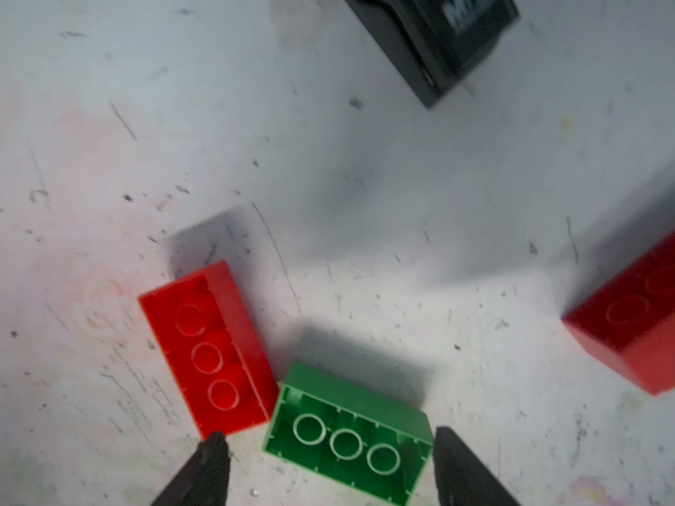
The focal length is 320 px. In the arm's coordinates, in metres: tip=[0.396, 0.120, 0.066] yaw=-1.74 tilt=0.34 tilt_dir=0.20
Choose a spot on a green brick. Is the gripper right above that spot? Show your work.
Green brick: at (361, 438)
Spot straight below the gripper: (339, 359)
Offset right in the image ~ 0.010 m
Offset up in the image ~ -0.019 m
Image right, in the arm's axes = (cos(yaw), sin(yaw)) = (cos(-1.74), sin(-1.74)) = (-0.168, -0.986)
Image up, in the arm's axes = (-sin(yaw), cos(yaw)) = (0.986, -0.168)
Move = offset right * image right + offset up * image up = 0.010 * (-0.168, -0.986) + (-0.019) * (0.986, -0.168) = (-0.020, -0.007) m
Target = tip + move = (0.396, 0.120) + (-0.020, -0.007) = (0.376, 0.113) m
Length of the move = sqrt((-0.020)**2 + (-0.007)**2) = 0.021 m
Lined up (within 0.02 m)? 0.021 >= 0.02, so no
